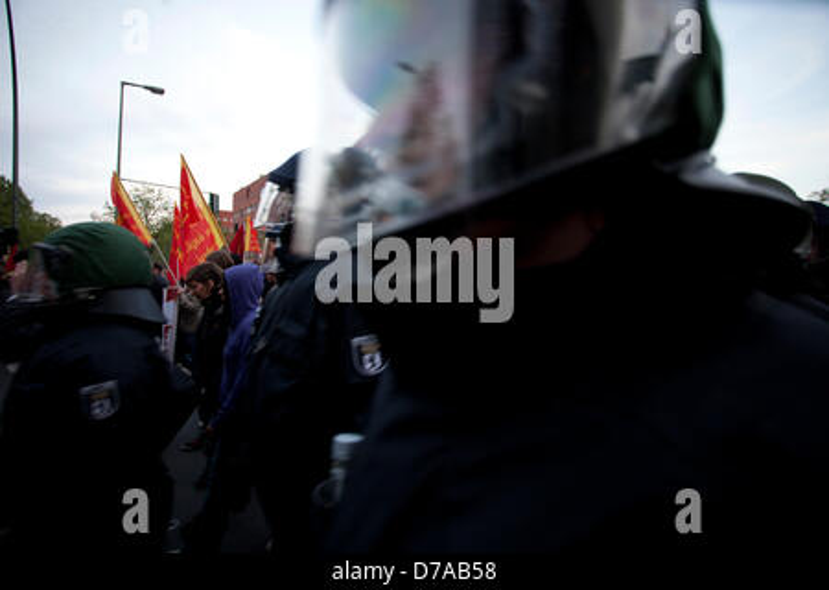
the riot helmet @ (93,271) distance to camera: 5 feet.
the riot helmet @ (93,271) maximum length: 1 foot.
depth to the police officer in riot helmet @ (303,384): 5 feet.
